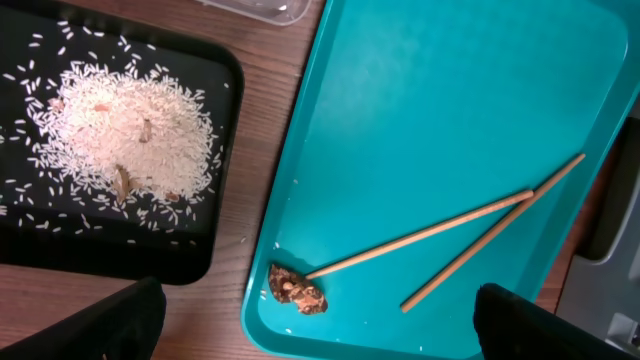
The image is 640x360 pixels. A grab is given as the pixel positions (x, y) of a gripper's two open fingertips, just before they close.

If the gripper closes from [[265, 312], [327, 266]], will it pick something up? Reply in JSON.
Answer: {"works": true}

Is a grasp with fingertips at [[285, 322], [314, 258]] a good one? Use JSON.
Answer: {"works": true}

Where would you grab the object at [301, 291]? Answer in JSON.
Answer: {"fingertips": [[284, 309], [312, 270]]}

